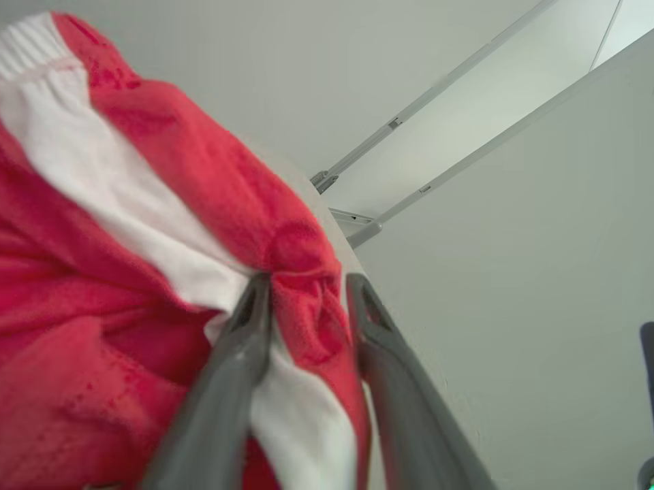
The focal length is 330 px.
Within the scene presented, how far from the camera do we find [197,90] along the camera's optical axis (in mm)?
691

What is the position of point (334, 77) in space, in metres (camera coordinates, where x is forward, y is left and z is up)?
(0.808, -0.018, 0.400)

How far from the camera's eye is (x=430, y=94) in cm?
99.0

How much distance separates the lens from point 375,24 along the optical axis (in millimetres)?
726

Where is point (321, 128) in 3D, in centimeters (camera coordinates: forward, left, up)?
(95.1, 1.5, 32.7)

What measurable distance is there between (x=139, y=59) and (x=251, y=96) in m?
0.25

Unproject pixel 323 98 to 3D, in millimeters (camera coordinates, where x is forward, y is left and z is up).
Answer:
(852, 8, 369)

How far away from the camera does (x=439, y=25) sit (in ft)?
2.61

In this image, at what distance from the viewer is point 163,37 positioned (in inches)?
22.53

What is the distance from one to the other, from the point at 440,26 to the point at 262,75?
1.430 ft

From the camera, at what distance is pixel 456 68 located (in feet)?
3.10

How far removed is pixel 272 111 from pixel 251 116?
2.17 inches

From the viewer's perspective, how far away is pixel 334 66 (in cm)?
78.0

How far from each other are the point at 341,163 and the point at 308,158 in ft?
0.43

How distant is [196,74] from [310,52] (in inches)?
9.53

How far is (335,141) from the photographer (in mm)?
1027

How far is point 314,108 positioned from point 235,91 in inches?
8.48

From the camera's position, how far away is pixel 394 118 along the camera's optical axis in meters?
1.04
